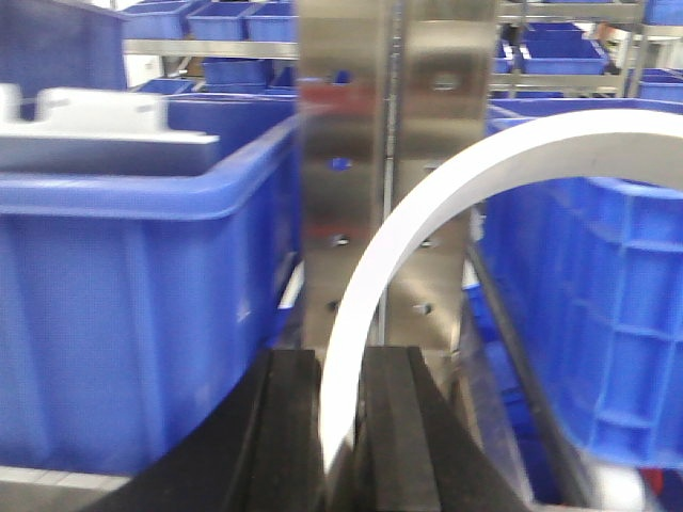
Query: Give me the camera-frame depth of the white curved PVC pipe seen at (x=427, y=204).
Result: 10.9 centimetres
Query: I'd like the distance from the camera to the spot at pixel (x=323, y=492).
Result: 7.8 centimetres
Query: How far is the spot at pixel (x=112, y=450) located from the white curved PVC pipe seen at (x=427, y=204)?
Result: 27.1 centimetres
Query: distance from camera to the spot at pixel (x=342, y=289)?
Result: 33.3 centimetres
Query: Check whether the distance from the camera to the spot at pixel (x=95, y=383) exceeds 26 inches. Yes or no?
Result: No
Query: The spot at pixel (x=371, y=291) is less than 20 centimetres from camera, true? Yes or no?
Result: Yes
